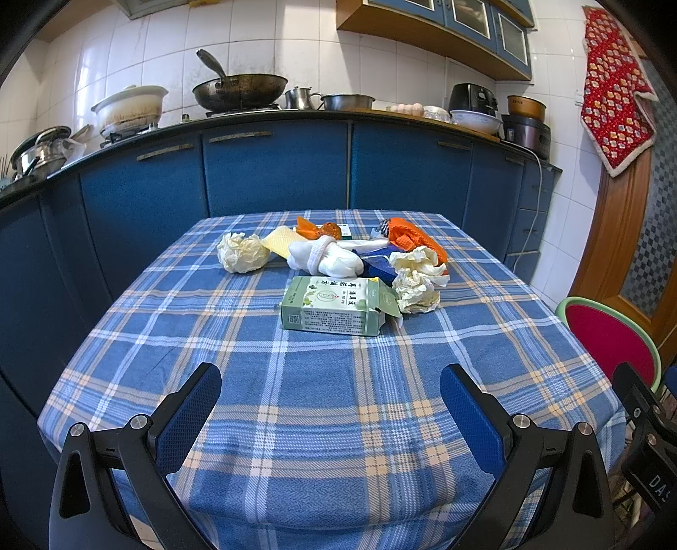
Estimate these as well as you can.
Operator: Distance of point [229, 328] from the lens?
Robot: 234 millimetres
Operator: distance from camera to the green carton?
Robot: 219 millimetres
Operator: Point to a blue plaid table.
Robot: [331, 407]
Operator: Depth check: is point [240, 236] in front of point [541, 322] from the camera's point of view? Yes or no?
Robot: No
